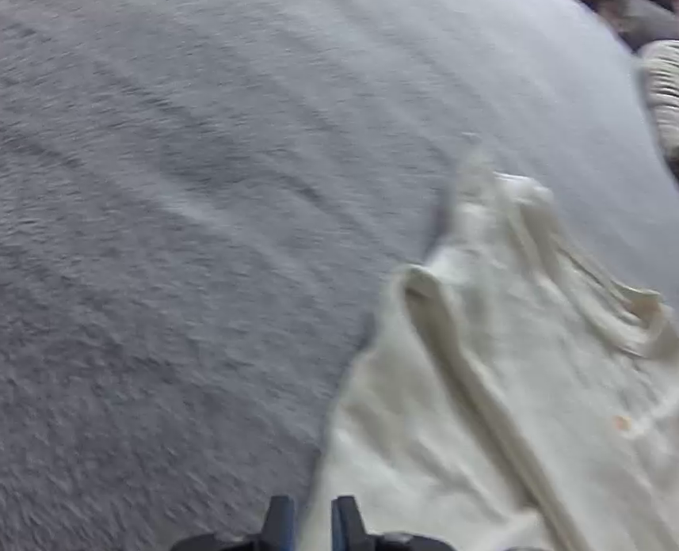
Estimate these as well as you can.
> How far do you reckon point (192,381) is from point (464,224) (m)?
0.170 m
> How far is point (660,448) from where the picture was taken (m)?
0.336 m
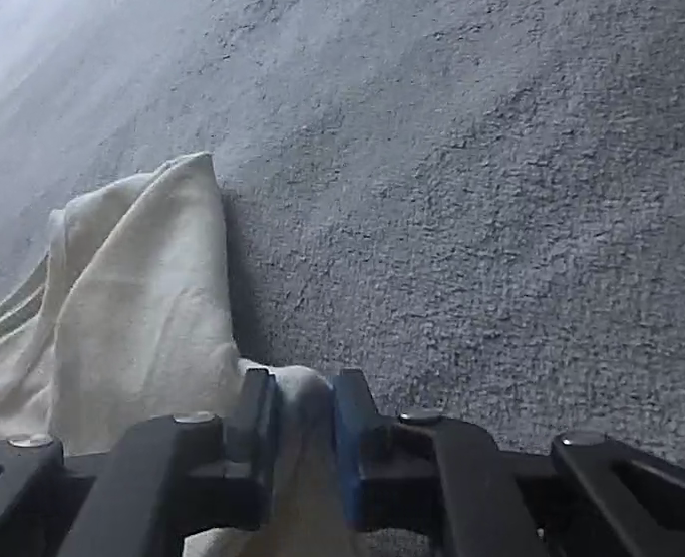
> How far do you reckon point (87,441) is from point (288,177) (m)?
0.116 m
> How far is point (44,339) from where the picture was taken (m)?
0.282 m
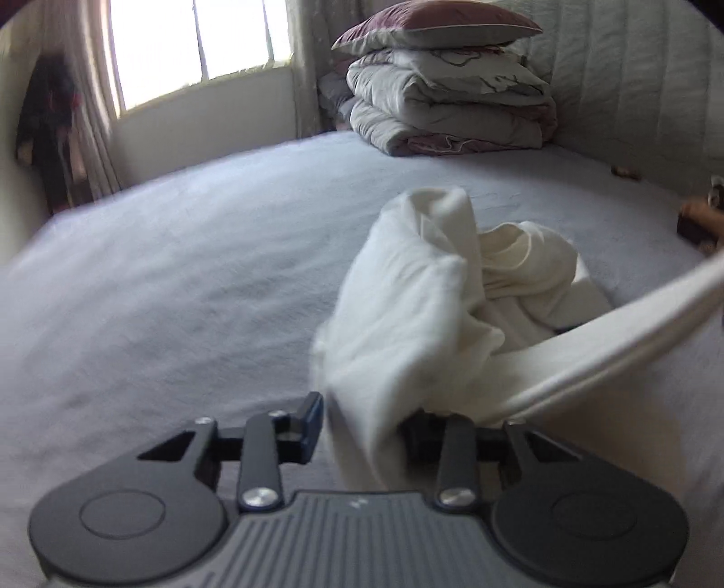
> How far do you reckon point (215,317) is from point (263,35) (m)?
2.566 m
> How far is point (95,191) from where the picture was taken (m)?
1.665 m
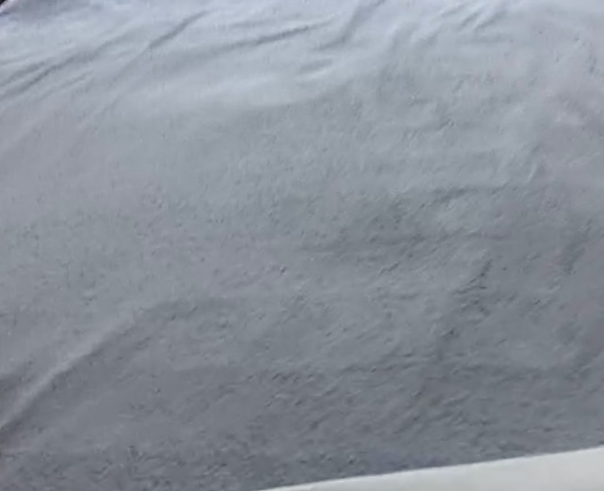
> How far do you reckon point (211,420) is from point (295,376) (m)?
0.050 m
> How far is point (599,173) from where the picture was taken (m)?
0.497 m
